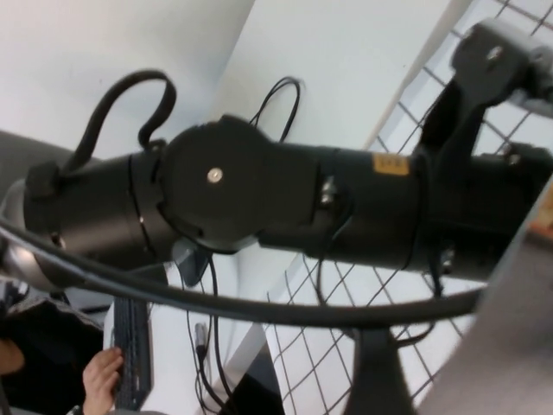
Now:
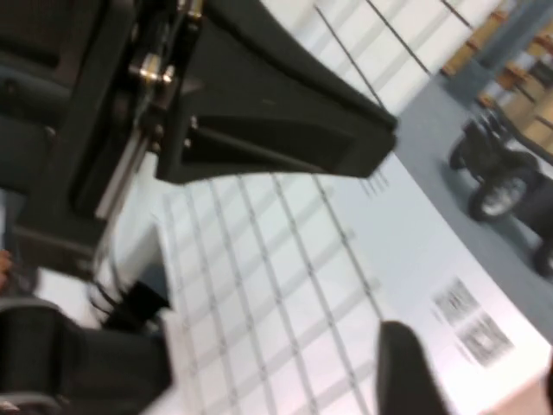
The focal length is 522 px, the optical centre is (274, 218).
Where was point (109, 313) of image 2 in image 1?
[217, 413]
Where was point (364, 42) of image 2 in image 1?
hidden
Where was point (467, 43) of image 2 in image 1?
out of view
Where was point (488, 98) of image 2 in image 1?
out of view
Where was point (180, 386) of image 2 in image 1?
out of view
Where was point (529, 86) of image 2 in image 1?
out of view
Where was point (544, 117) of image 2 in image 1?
out of view
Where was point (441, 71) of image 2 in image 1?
hidden
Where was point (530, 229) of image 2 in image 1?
out of view
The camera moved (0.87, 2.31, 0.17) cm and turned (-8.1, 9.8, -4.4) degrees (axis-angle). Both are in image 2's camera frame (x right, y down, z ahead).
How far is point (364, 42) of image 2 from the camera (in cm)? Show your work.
Same point in image 1: hidden, so can't triangulate
Estimated depth ≈ 46.2 cm
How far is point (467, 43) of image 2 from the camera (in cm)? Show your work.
Same point in image 1: out of view, so can't triangulate
Estimated depth ≈ 37.6 cm
